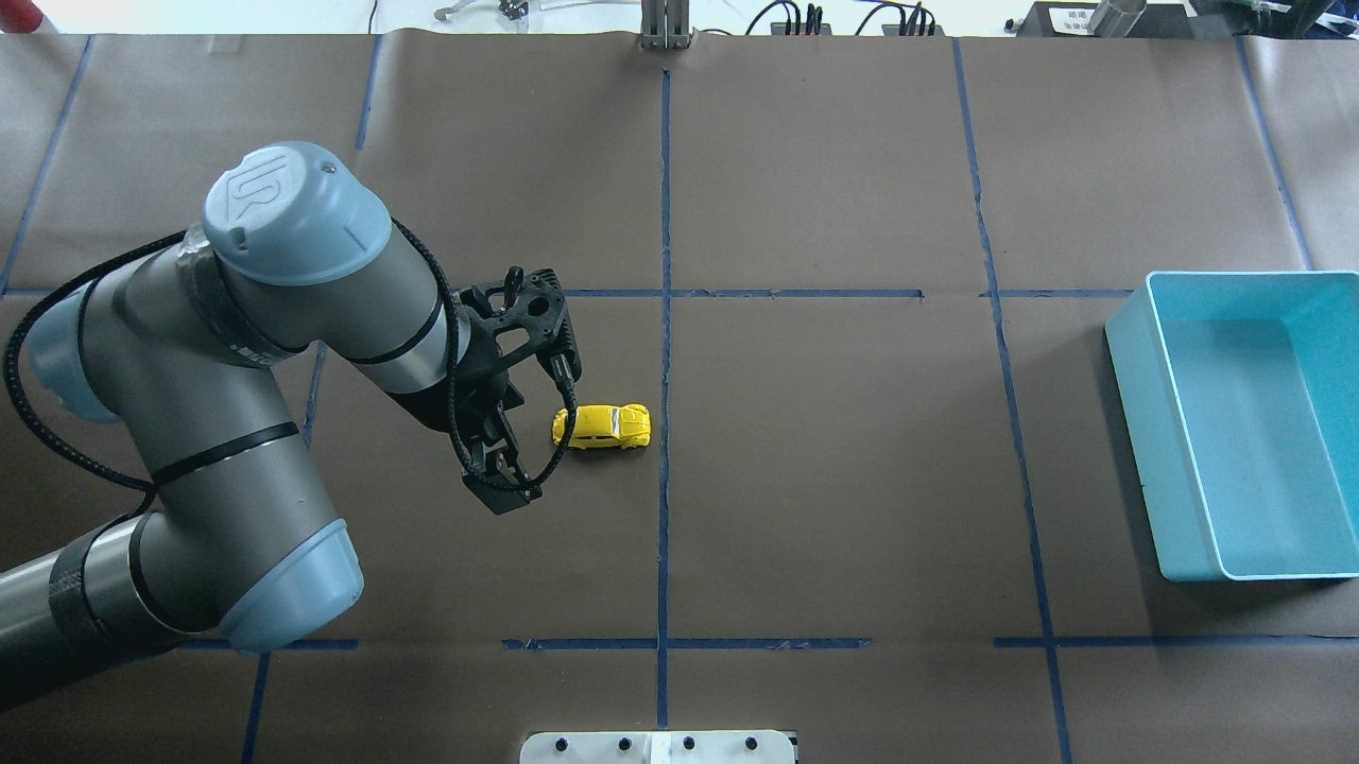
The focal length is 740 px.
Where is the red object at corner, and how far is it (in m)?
(16, 16), 1.141 m
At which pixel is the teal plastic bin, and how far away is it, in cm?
(1239, 389), 85.3 cm
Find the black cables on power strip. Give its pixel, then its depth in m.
(923, 23), 1.129 m
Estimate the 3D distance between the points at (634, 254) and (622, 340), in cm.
12.0
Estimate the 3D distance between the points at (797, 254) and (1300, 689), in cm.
69.4
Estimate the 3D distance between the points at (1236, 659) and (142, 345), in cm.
96.7
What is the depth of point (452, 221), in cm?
93.2
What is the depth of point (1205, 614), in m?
0.771
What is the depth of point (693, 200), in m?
0.944
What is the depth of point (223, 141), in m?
0.976
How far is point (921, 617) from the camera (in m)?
0.768
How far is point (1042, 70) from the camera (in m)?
1.023
